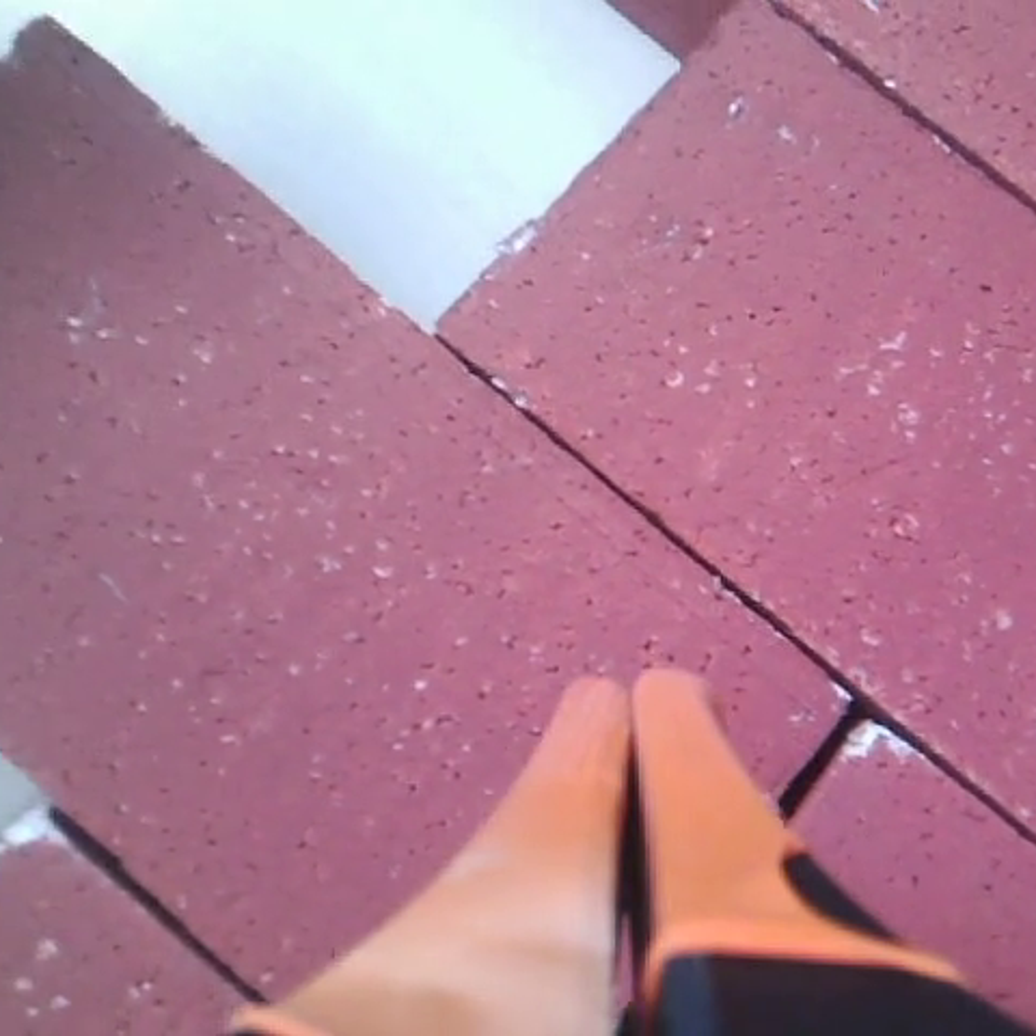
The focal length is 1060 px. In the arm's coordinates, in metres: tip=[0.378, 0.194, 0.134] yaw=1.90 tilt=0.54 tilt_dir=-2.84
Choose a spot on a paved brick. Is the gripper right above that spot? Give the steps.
Paved brick: at (939, 441)
Spot straight below the gripper: (618, 716)
Error right in the picture ≈ 0.072 m
Error up in the picture ≈ 0.061 m
Picture right, in the arm's axes = (cos(yaw), sin(yaw)) = (cos(1.90), sin(1.90)) = (-0.323, 0.946)
Picture up, in the arm's axes = (-sin(yaw), cos(yaw)) = (-0.946, -0.323)
Move = error right × picture right + error up × picture up = 0.072 × (-0.323, 0.946) + 0.061 × (-0.946, -0.323) = (-0.081, 0.048) m
Target = tip + move = (0.378, 0.194) + (-0.081, 0.048) = (0.297, 0.242) m
Length of the move = √((-0.081)² + 0.048²) = 0.094 m
Lined up (within 0.02 m)? 0.094 ≥ 0.02, so no
